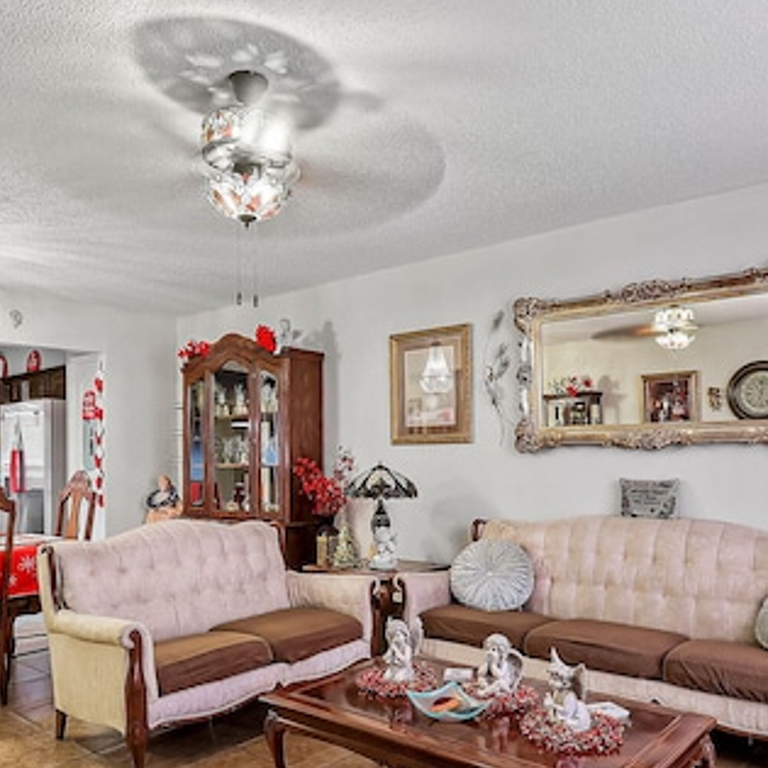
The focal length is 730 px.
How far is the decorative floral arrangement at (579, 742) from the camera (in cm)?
208.4
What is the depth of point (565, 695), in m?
2.20
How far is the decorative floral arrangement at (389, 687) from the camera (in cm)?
258.0
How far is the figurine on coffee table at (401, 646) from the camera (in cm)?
267.6
